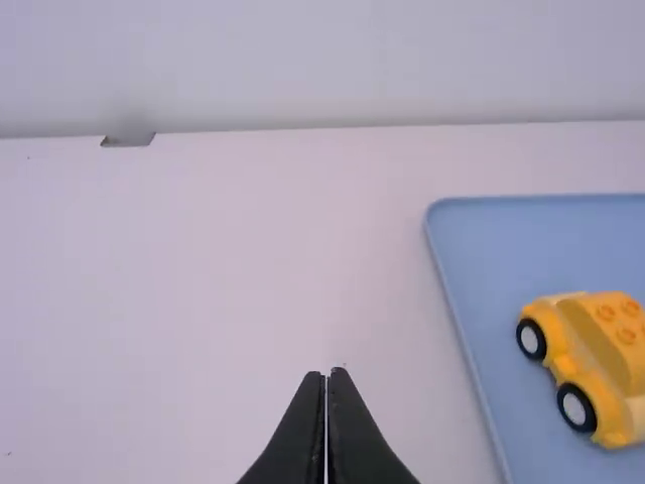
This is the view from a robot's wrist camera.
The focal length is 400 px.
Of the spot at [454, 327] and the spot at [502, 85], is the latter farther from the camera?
Yes
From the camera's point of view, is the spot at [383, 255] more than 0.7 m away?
No
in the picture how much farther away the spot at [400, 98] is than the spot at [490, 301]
The gap is 0.216 m.
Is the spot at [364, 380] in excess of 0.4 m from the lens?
No
